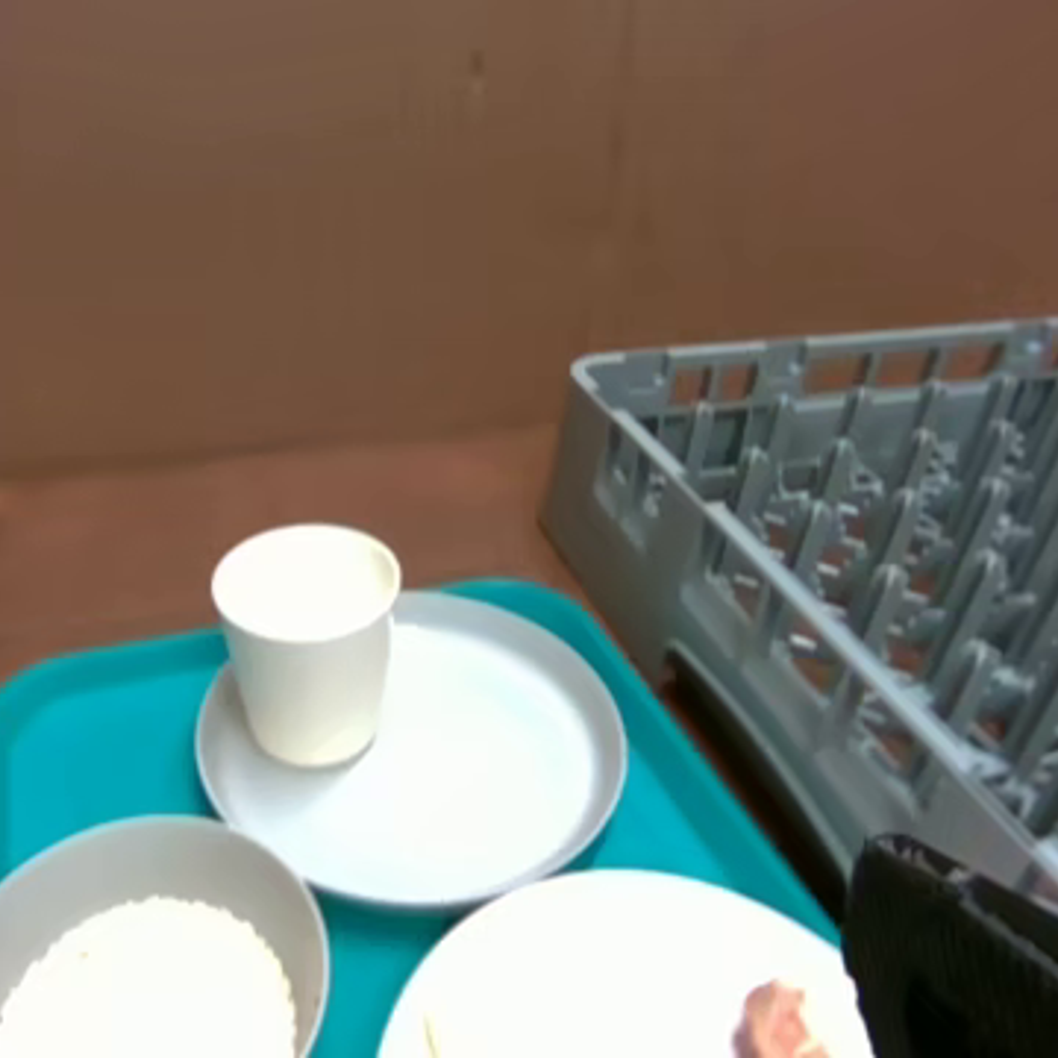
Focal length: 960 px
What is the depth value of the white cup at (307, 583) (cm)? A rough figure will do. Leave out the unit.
42

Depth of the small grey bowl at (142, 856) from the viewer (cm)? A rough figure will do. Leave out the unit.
34

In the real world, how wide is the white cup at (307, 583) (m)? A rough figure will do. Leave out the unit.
0.06

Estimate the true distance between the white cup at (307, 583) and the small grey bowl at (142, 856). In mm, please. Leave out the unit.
130

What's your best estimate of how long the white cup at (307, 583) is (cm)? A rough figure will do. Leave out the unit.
10

